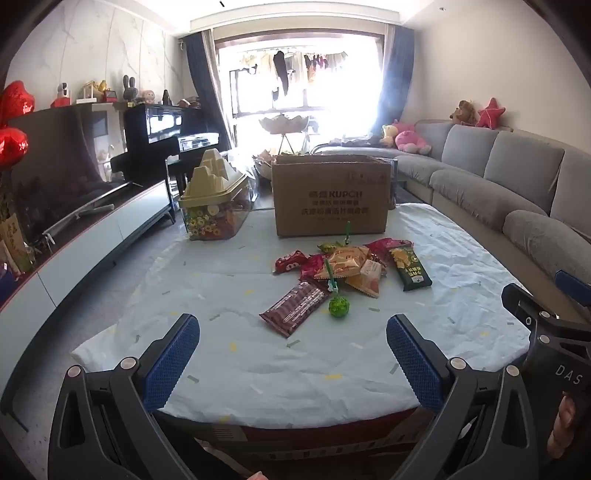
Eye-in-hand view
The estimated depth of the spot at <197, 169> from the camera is 0.427 m.
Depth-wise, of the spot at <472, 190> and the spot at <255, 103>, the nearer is the spot at <472, 190>.
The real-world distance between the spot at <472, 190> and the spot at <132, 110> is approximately 2.425 m.
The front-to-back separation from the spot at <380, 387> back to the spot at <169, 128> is 1.573 m.
